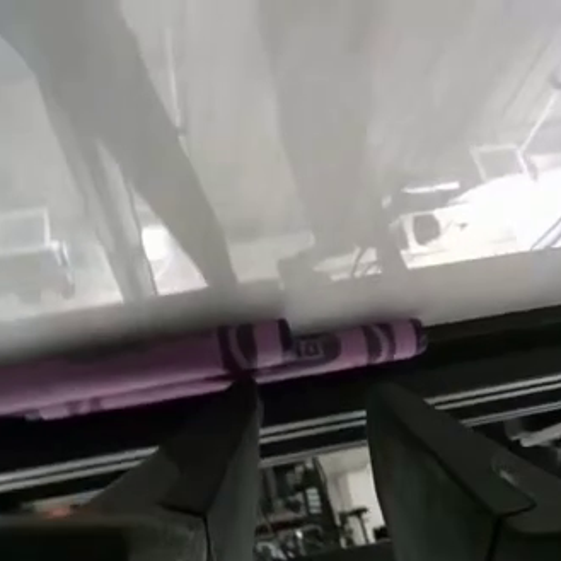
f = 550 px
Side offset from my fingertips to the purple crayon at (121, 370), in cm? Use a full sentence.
With respect to the gripper tips, the lateral displacement of the purple crayon at (121, 370) is 3.6 cm to the left.
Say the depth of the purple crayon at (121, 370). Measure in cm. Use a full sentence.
The z-distance from the camera to the purple crayon at (121, 370) is 10.3 cm.
